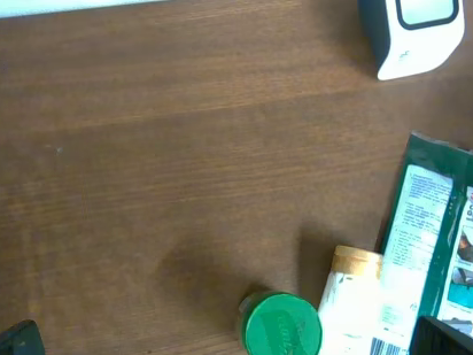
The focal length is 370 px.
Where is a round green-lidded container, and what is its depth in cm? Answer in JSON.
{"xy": [280, 329], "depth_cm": 30.8}
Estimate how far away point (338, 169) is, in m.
0.427
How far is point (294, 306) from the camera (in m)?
0.312
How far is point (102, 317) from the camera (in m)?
0.376
